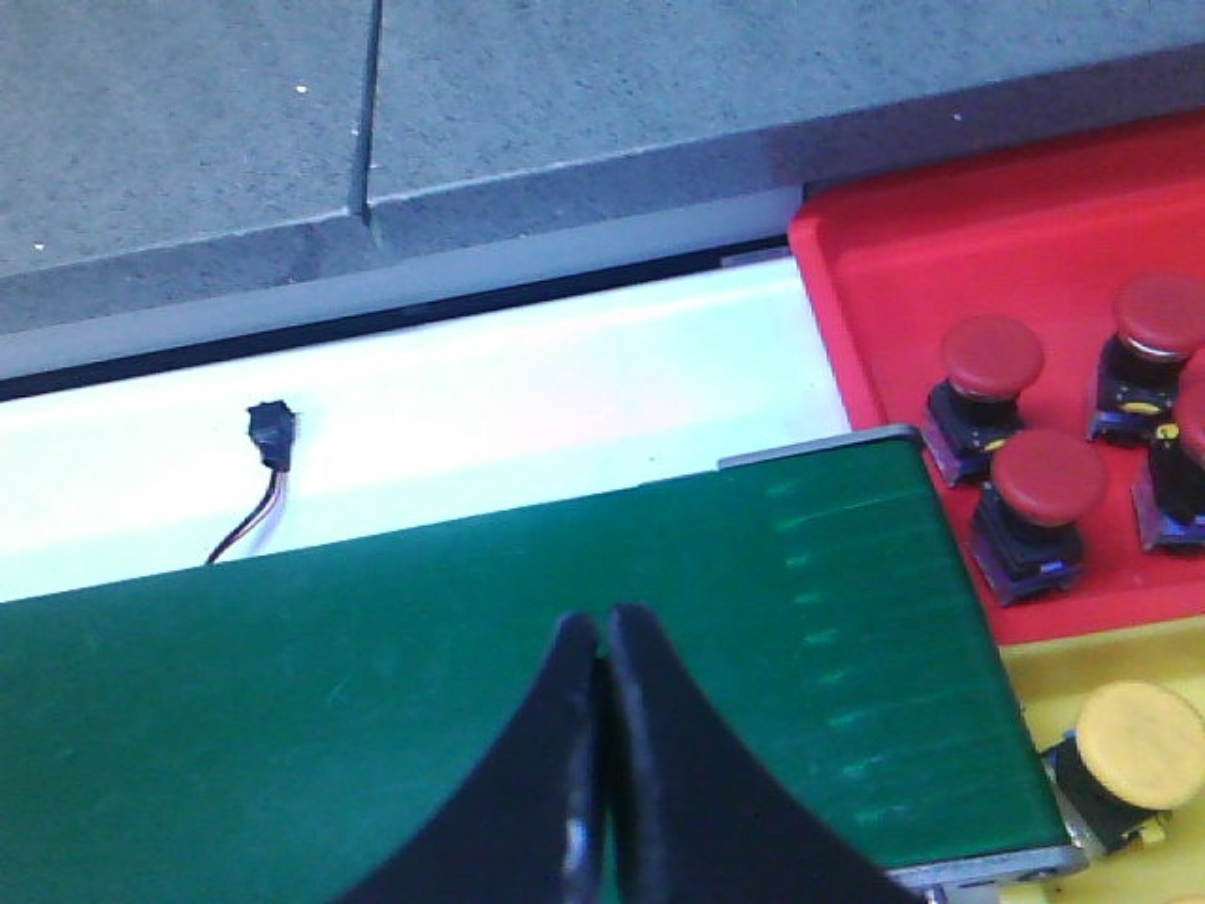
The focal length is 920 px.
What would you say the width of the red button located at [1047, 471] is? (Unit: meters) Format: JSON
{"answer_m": 0.035}

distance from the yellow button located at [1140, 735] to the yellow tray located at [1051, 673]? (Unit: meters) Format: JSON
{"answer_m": 0.074}

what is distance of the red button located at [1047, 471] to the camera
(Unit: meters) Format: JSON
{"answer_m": 0.328}

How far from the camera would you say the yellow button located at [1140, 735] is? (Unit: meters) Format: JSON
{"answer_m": 0.277}

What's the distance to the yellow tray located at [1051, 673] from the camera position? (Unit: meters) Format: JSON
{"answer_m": 0.350}

